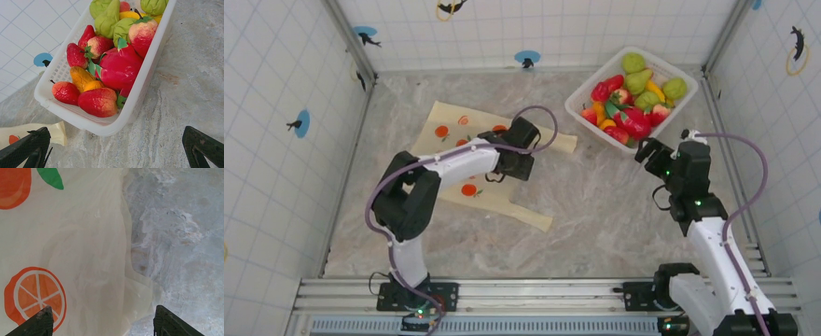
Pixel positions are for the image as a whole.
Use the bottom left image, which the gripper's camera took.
the plastic bag at <86, 246> approach depth from fingertips	5.1 centimetres
horizontal and vertical gripper correction for the plastic bag at <86, 246>	left 1.4 centimetres, up 2.6 centimetres
